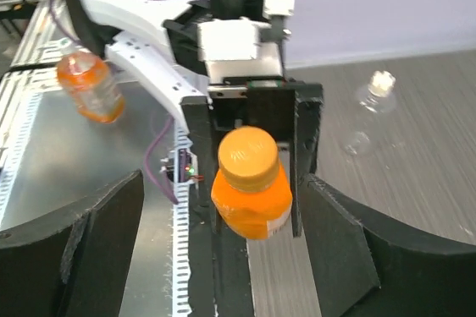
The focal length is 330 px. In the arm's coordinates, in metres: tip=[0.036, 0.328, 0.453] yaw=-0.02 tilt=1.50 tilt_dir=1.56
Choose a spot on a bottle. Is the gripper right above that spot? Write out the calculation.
Bottle: pixel (251, 194)
Spot straight below the gripper: (246, 315)
Gap right in the image ~ 0.015 m
Gap up in the image ~ 0.024 m
Image right, in the arm's axes = (cos(yaw), sin(yaw)) = (cos(-0.02), sin(-0.02)) = (1.000, -0.020)
Image up, in the arm's axes = (-sin(yaw), cos(yaw)) = (0.020, 1.000)
Move = gap right * image right + gap up * image up = 0.015 * (1.000, -0.020) + 0.024 * (0.020, 1.000) = (0.015, 0.024) m
Goal = tip + move = (0.036, 0.328) + (0.015, 0.024) = (0.051, 0.352) m
Distance to move = sqrt(0.015**2 + 0.024**2) = 0.028 m
Lined up (within 0.02 m)? 0.028 >= 0.02, so no
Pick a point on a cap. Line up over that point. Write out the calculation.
Cap: pixel (247, 150)
Spot straight below the gripper: (246, 315)
Gap right in the image ~ 0.013 m
Gap up in the image ~ 0.041 m
Image right, in the arm's axes = (cos(yaw), sin(yaw)) = (cos(-0.02), sin(-0.02)) = (1.000, -0.020)
Image up, in the arm's axes = (-sin(yaw), cos(yaw)) = (0.020, 1.000)
Move = gap right * image right + gap up * image up = 0.013 * (1.000, -0.020) + 0.041 * (0.020, 1.000) = (0.014, 0.041) m
Goal = tip + move = (0.036, 0.328) + (0.014, 0.041) = (0.050, 0.369) m
Distance to move = sqrt(0.014**2 + 0.041**2) = 0.043 m
Already lined up (within 0.02 m)? 0.043 >= 0.02, so no
